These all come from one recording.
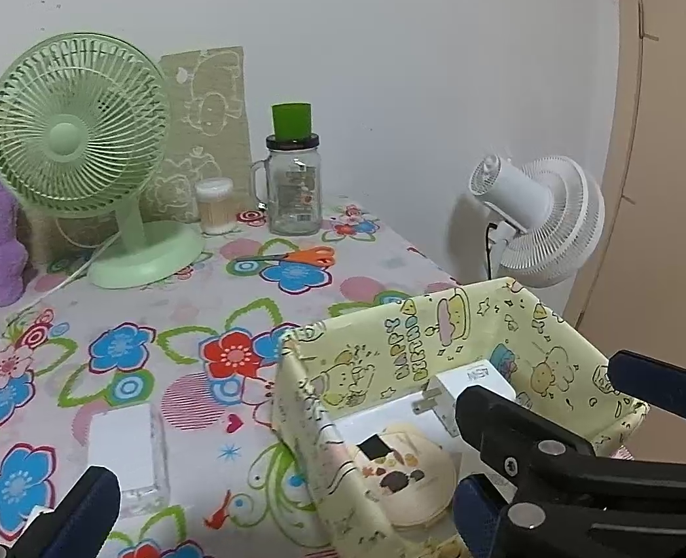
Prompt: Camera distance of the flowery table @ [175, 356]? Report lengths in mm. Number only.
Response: 349

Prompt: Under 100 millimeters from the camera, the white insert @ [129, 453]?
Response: Nope.

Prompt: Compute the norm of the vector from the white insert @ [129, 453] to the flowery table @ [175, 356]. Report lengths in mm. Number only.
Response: 133

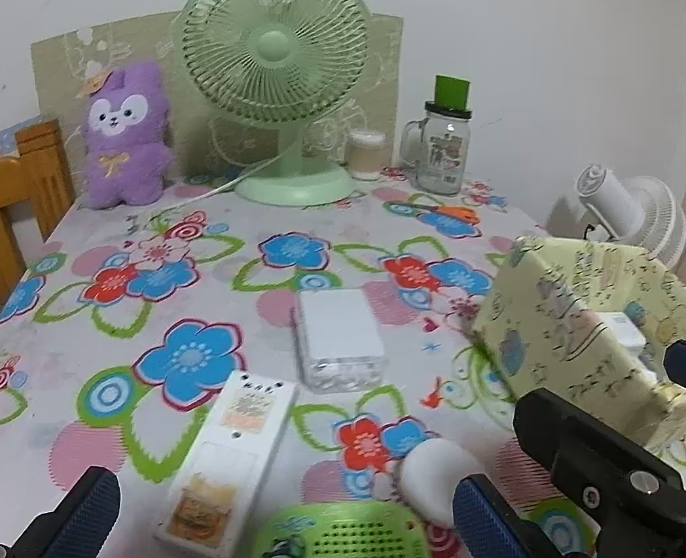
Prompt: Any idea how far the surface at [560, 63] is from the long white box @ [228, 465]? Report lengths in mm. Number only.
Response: 927

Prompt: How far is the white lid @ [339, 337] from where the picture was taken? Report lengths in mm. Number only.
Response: 269

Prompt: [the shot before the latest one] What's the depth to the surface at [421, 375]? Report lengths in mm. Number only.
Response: 297

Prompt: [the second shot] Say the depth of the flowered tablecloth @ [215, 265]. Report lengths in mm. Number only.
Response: 387

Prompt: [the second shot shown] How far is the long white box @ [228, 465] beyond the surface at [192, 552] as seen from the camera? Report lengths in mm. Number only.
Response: 38

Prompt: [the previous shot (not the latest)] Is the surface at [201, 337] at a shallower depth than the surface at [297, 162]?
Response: Yep.

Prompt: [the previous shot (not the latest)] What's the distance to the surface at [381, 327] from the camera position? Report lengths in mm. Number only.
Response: 257

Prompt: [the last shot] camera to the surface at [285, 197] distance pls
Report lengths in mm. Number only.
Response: 523

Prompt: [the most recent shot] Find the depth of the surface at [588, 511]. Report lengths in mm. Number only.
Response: 63

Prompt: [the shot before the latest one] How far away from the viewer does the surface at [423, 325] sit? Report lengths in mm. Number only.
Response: 276

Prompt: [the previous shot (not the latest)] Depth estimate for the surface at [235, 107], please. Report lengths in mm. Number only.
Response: 587

